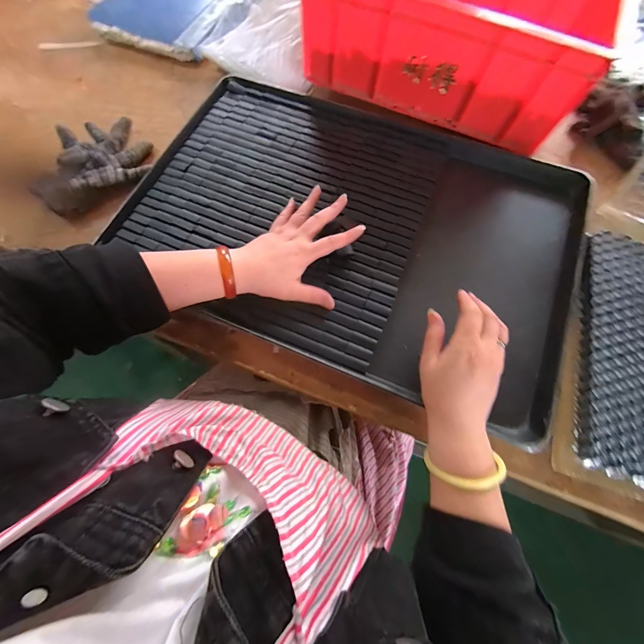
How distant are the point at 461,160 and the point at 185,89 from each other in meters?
0.481

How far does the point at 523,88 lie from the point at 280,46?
390mm

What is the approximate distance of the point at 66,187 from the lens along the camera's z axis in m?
0.446

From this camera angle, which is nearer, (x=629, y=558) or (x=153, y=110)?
(x=153, y=110)

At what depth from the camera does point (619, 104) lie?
458mm

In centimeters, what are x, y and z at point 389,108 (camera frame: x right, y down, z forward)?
(10.8, -34.2, 50.1)

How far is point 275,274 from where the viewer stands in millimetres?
369

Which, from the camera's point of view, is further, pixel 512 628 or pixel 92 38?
pixel 92 38

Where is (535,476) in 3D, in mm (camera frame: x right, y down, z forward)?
(236, 171, 346)

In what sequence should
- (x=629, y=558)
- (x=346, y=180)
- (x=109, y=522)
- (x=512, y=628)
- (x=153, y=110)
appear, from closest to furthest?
(x=109, y=522), (x=512, y=628), (x=346, y=180), (x=153, y=110), (x=629, y=558)

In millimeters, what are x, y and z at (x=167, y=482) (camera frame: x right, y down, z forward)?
(-103, 107, 207)

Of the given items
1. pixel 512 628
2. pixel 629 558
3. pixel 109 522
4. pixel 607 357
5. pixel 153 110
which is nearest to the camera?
pixel 109 522

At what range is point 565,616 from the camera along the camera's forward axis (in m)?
1.286

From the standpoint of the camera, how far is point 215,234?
434 mm

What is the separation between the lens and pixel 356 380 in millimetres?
386

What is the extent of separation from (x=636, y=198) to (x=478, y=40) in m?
0.278

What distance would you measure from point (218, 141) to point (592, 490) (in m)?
0.665

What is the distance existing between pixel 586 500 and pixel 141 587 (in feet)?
1.381

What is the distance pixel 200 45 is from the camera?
0.558m

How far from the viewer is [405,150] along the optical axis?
0.470m

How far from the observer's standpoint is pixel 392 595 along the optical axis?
9.07 inches

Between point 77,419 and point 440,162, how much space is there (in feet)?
1.734

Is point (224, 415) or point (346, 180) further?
point (346, 180)
